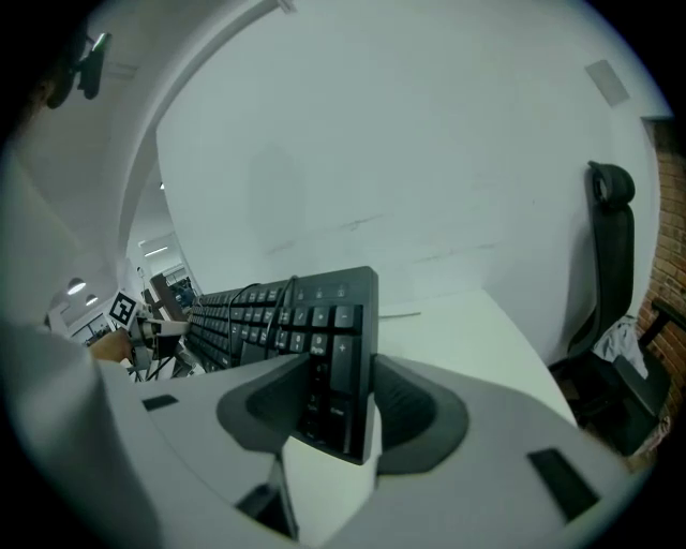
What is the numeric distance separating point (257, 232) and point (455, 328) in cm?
68.9

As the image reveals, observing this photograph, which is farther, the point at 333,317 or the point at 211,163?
the point at 211,163

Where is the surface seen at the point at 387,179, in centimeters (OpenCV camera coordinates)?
(11.5, -25.6, 39.8)

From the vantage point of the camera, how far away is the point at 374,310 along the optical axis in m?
0.11

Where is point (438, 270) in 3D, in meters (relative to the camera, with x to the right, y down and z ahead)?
(0.290, -0.009, 0.460)

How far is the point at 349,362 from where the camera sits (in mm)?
99

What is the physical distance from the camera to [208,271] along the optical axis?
2.259ft

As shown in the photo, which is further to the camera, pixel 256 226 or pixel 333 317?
pixel 256 226

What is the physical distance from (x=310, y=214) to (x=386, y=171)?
0.844 ft

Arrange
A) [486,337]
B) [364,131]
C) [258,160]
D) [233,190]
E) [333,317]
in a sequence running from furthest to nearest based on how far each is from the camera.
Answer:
1. [233,190]
2. [258,160]
3. [364,131]
4. [486,337]
5. [333,317]

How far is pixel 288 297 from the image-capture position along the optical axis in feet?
0.44

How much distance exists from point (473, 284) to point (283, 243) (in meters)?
0.65

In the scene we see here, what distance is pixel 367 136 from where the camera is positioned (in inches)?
14.16

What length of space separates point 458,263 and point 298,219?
1.705ft

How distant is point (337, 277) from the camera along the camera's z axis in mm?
126

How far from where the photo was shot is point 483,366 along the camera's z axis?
23.0cm

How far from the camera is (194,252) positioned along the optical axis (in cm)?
66.2
